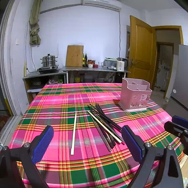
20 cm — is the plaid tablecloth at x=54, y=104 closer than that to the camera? no
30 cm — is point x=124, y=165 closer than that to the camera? yes
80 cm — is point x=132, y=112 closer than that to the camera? yes
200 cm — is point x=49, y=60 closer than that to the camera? yes
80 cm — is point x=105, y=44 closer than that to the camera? no
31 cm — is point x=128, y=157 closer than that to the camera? yes
